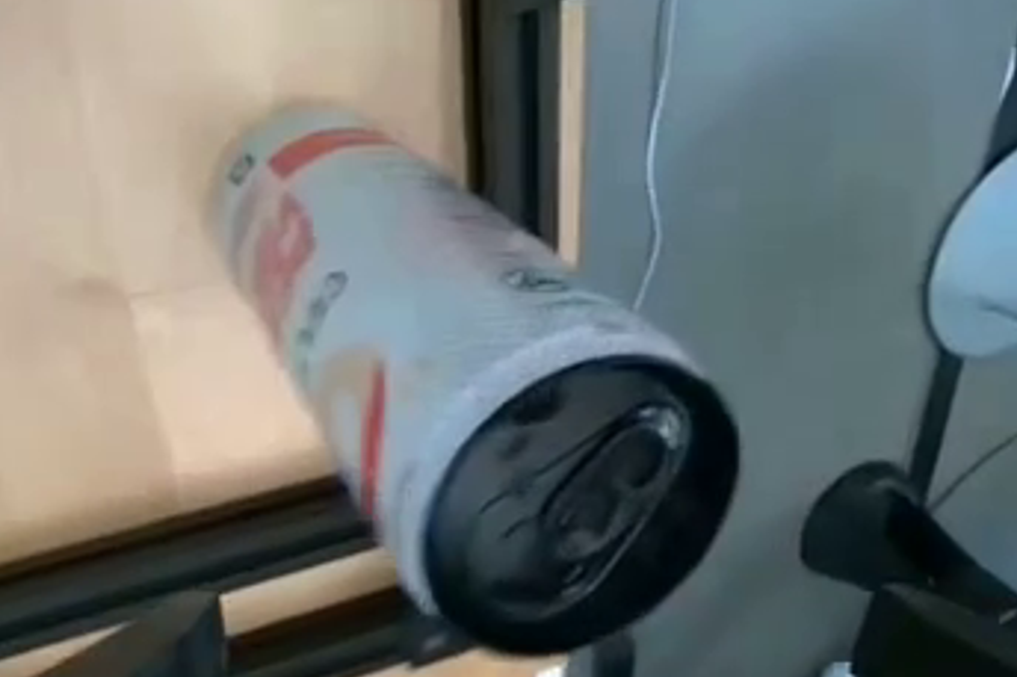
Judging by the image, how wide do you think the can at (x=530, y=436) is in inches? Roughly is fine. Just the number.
2
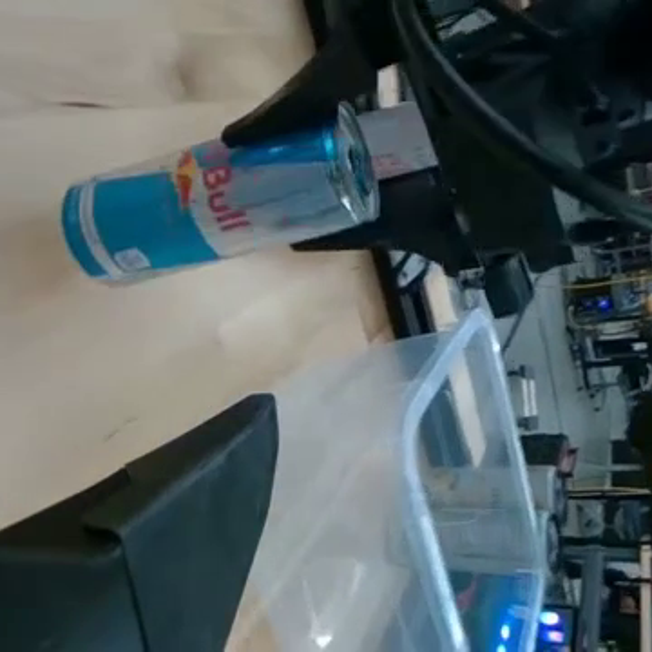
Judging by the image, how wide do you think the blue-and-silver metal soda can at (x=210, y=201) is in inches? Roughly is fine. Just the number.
2
